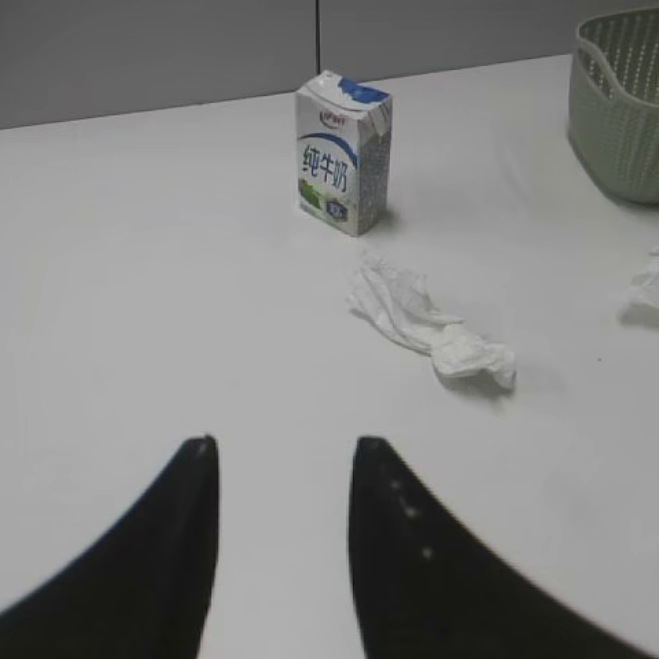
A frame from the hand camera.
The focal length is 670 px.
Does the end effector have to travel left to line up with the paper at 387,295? no
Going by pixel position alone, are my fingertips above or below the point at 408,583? above
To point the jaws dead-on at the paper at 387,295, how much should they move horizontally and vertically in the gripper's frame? right 8.0cm; down 8.8cm
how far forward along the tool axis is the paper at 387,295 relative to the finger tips 36.1cm
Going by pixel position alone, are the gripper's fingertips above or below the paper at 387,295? below
